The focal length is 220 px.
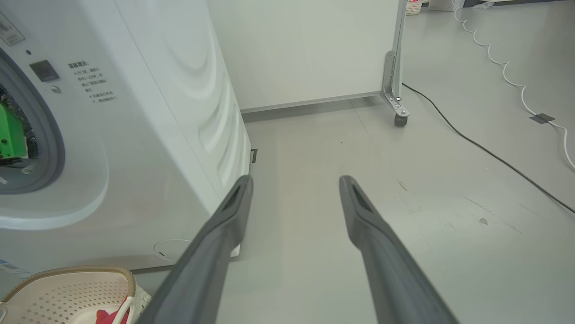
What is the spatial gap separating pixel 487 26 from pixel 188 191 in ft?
8.184

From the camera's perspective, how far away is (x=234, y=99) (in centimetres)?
71.0

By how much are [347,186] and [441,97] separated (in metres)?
1.132

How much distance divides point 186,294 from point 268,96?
889 mm

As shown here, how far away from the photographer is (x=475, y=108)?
854 mm

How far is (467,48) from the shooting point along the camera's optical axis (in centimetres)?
135.1

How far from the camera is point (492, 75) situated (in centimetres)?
103.7

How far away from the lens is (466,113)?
2.760ft

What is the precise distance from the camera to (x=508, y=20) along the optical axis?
1.695 m

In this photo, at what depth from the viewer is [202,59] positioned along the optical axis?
0.458 m

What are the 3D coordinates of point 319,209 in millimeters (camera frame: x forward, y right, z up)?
(617, 95, -89)

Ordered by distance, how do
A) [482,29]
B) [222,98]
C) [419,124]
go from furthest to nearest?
[482,29], [419,124], [222,98]

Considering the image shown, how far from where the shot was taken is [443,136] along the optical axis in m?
0.761

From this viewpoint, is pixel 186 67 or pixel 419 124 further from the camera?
pixel 419 124

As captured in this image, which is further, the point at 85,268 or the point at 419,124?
the point at 419,124

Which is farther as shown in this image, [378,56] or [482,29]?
[482,29]

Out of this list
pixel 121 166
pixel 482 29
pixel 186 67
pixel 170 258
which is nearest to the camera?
pixel 121 166

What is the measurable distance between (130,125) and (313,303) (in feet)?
1.458

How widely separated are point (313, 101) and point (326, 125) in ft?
0.363

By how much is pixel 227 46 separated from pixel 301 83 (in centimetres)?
28.8

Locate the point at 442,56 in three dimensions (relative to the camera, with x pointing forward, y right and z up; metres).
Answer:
(1.308, 0.959, 0.738)

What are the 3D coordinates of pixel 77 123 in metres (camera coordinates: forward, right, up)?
(0.277, -0.266, 0.069)

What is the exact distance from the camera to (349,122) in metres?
0.913
